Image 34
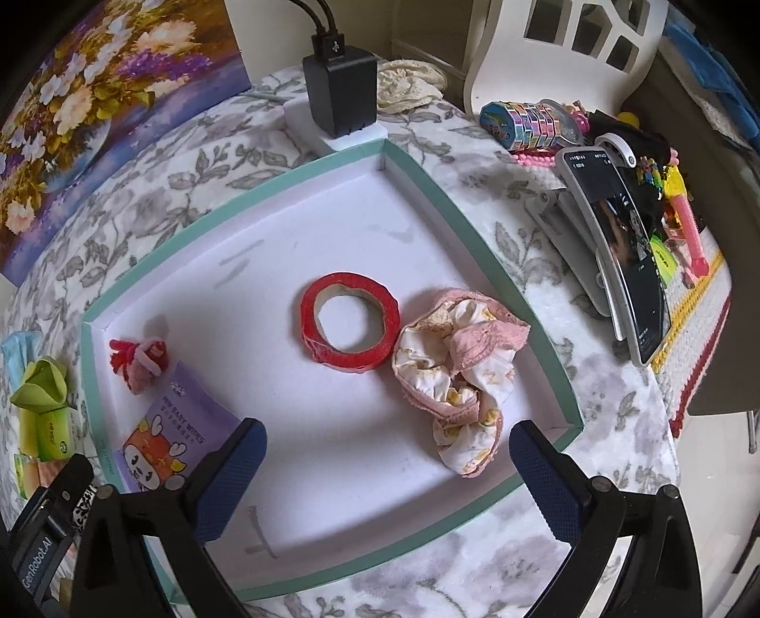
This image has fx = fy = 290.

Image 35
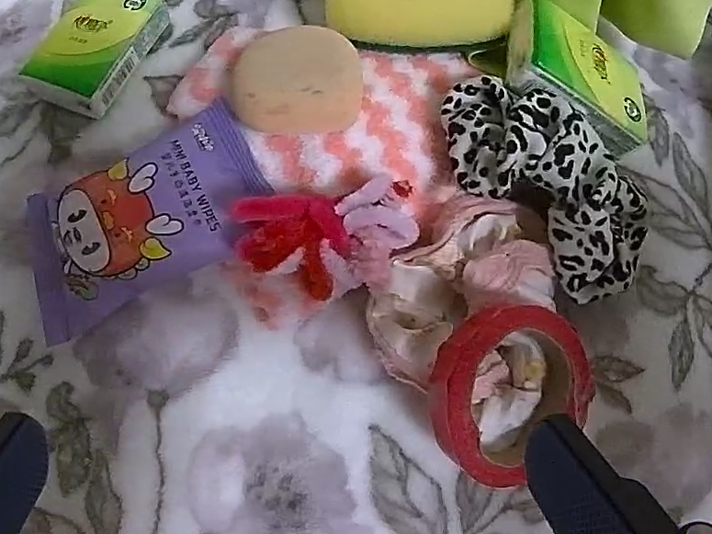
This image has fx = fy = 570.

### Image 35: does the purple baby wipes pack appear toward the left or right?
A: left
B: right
A

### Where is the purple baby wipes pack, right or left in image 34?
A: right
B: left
B

